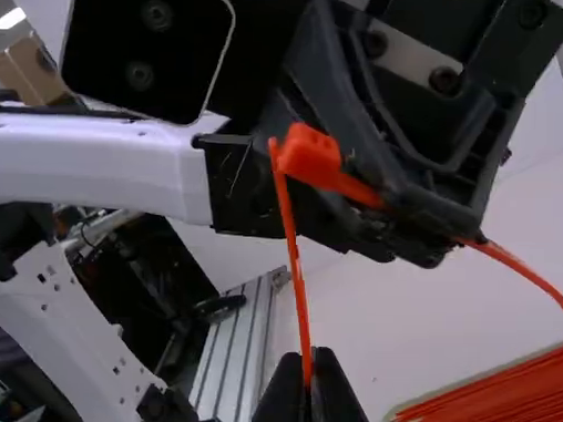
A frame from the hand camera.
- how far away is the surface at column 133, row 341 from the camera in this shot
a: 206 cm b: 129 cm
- a: 206 cm
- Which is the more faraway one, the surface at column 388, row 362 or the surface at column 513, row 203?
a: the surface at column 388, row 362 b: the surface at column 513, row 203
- b: the surface at column 513, row 203
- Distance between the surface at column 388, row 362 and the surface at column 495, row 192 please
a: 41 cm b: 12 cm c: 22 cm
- a: 41 cm
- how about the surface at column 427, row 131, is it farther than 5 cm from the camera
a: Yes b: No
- a: Yes
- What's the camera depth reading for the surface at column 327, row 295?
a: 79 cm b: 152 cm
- a: 79 cm
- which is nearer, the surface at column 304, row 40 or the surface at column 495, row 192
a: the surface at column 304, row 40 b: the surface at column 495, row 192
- a: the surface at column 304, row 40
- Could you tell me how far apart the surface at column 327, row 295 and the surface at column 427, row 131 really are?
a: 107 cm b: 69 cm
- b: 69 cm
